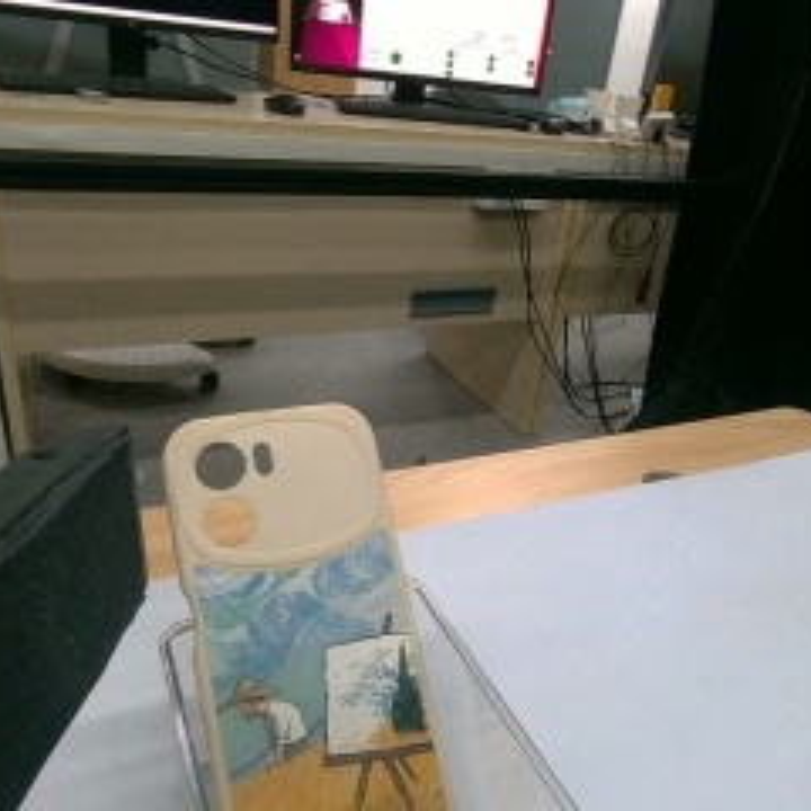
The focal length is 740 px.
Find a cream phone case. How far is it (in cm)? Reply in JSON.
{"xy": [299, 623], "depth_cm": 25.8}
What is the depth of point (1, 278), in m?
1.245
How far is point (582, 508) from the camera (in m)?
0.487
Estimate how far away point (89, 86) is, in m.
1.336
